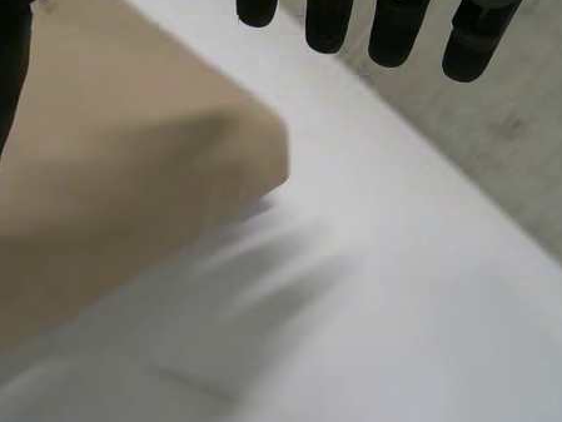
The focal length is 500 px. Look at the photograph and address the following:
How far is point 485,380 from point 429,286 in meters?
0.07

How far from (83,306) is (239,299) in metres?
0.07

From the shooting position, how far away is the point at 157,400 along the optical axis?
0.557 ft

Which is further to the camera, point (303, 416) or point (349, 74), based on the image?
point (349, 74)

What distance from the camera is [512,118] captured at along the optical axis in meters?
0.58

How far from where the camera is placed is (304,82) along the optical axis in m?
0.51

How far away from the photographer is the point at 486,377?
30.6cm

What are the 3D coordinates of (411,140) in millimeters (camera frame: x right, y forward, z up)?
(149, 588, 80)

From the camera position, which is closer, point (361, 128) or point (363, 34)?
point (361, 128)

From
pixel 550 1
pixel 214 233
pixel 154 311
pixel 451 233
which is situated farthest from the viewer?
pixel 550 1

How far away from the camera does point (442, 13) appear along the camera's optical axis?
1.948 feet

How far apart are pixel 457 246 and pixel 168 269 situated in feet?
0.96

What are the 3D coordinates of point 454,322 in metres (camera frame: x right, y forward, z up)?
(0.114, 0.333, -0.074)

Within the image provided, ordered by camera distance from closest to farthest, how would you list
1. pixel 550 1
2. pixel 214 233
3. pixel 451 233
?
pixel 214 233, pixel 451 233, pixel 550 1

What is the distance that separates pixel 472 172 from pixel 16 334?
1.835ft

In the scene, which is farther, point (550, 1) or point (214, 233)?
point (550, 1)

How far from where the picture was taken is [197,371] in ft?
0.62

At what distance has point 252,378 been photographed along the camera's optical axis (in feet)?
0.66

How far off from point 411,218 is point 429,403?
0.19 m

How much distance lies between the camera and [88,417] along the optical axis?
5.97 inches

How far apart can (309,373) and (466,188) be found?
418 mm

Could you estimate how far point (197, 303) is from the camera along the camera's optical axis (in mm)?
213

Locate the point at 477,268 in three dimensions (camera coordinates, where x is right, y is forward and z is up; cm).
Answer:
(16.2, 42.3, -4.8)
